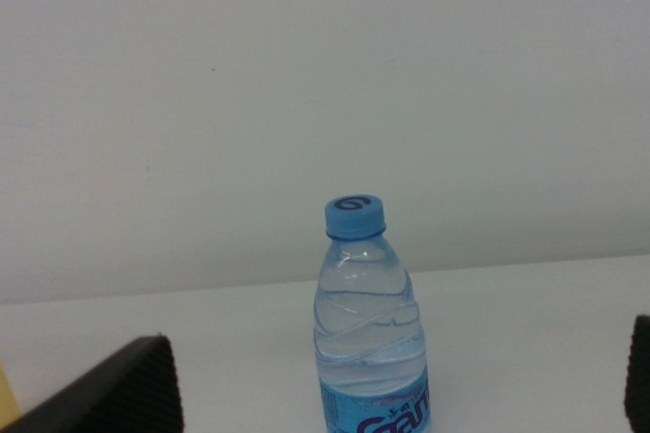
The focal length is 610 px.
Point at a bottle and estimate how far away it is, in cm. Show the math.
Pixel: (371, 356)
Edge pixels: (315, 334), (422, 326)
Apparent size = √((422 - 315)² + (334 - 326)²) = 107 px
Real size ≈ 5.9 cm
Distance from the camera = focal length · real size / apparent size = 610 · 5.9 / 107 = 33.6 cm
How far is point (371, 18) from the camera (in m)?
0.559
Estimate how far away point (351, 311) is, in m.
0.317
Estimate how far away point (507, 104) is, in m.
0.592
